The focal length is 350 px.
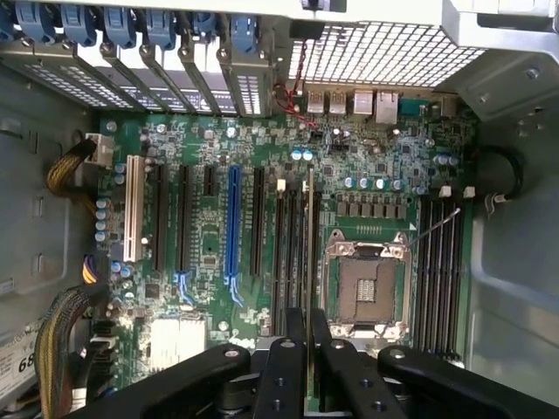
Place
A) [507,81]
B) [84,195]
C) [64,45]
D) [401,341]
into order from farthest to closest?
[401,341] → [84,195] → [507,81] → [64,45]

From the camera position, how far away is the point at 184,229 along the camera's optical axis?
0.284 metres

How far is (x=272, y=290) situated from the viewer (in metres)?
0.292

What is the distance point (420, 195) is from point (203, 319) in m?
0.214

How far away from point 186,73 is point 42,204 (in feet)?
0.436

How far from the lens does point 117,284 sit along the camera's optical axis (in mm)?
289

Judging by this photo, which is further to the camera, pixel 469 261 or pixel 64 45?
pixel 469 261

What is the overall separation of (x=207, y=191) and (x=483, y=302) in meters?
0.245

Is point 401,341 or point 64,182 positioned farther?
point 401,341

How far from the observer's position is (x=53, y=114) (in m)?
0.236

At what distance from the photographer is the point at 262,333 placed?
0.294 metres

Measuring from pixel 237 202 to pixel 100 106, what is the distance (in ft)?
0.436

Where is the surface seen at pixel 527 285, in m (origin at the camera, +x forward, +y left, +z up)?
(0.233, -0.171, -0.050)

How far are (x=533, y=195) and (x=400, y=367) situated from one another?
0.204m

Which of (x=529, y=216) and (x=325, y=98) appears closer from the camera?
(x=529, y=216)

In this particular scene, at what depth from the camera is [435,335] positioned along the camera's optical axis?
0.298 metres

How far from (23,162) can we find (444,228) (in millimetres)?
315

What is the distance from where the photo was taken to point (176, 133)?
28.8 centimetres

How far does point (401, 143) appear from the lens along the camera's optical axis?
0.964ft

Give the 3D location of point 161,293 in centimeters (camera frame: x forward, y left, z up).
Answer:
(29.1, 10.0, -6.8)

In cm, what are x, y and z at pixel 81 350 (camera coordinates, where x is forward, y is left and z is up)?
(28.4, 16.4, -11.4)

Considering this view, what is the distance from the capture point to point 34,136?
0.717 ft

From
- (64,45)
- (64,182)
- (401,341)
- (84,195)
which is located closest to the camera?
(64,45)
